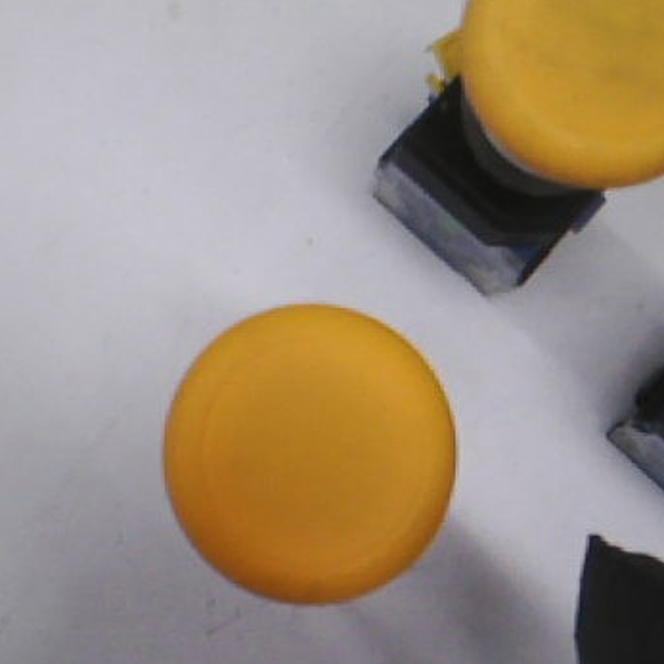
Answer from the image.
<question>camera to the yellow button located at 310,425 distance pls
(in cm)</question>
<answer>12</answer>
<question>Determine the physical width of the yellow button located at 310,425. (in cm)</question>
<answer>4</answer>
